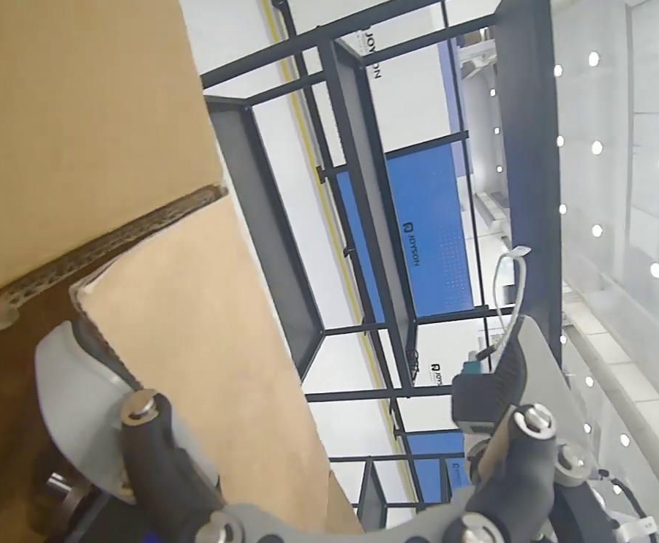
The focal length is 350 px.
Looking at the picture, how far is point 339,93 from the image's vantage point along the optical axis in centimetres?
64.3

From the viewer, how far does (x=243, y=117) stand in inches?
40.28

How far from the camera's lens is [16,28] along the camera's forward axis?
0.298ft

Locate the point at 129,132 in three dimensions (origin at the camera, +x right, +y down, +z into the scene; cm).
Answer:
(-7.2, -5.0, 13.1)

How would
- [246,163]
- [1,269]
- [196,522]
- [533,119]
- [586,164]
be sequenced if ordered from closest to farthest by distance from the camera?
[196,522]
[1,269]
[533,119]
[246,163]
[586,164]

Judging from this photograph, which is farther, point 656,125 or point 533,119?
point 656,125

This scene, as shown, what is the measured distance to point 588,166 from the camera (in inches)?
184.13

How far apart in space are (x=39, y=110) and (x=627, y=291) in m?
6.079

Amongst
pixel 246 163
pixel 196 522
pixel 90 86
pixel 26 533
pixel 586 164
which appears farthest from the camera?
pixel 586 164

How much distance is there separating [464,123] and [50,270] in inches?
112.72

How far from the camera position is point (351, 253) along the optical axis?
317.8cm

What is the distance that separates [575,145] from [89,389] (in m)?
6.211

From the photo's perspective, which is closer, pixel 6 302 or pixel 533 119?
pixel 6 302

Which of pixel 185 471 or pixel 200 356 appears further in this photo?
pixel 200 356

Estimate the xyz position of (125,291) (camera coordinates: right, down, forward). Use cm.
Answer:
(-6.4, 0.6, 11.1)

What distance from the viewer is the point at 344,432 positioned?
2533mm

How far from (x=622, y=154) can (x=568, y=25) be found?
1752 mm

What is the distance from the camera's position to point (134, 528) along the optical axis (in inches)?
2.96

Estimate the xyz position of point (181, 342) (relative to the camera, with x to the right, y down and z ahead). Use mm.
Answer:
(-56, 27, 132)

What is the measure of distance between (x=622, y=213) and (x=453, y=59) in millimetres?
3606

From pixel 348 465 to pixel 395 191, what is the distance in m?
2.115

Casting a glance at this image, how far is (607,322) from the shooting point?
4754 mm

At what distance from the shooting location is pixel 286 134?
2.628m
